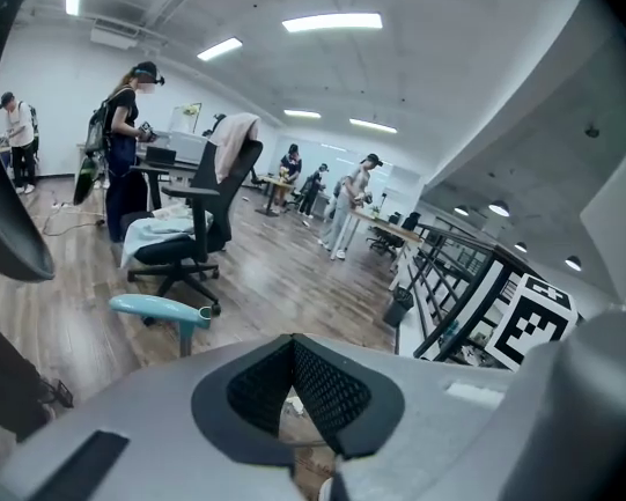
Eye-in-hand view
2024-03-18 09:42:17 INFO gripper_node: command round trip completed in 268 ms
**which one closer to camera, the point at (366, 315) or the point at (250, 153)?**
The point at (250, 153)

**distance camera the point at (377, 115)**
~4260 mm

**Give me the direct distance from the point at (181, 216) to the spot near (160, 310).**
~801 mm

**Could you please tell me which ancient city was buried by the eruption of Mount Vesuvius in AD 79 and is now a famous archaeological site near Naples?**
The city was Pompeii.

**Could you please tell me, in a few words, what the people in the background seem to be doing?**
Standing and working at tables

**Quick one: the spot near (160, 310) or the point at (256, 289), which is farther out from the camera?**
The point at (256, 289)

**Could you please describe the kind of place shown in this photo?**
It is a bright indoor workspace, like an office or lab, with white walls and ceiling lights.

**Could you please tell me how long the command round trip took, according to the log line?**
The command round trip took 268 ms.

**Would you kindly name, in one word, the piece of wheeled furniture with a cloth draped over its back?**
Chair

